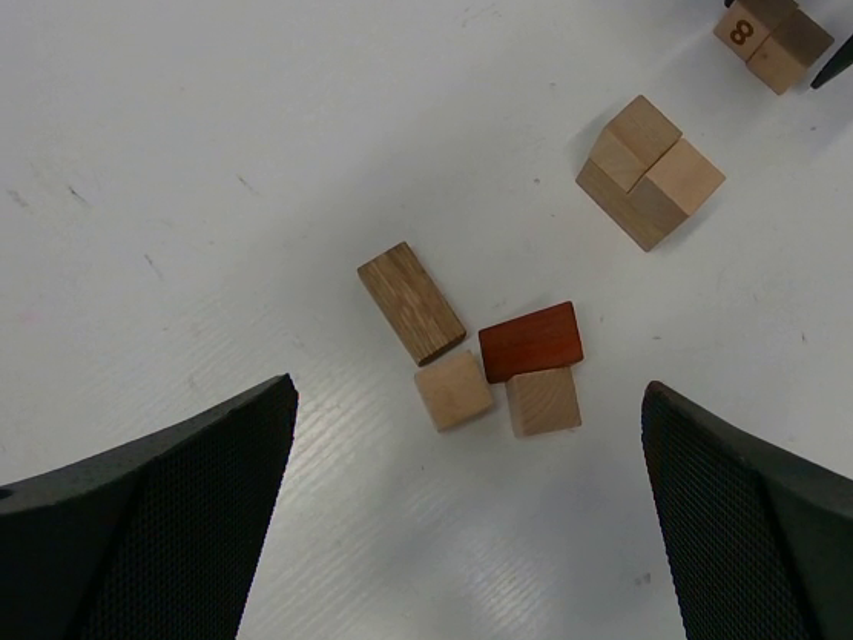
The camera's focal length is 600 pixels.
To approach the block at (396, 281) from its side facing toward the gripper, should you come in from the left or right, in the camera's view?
Right

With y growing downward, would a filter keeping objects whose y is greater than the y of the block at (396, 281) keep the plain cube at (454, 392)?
Yes

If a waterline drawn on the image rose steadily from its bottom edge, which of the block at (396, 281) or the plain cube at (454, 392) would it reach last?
The block

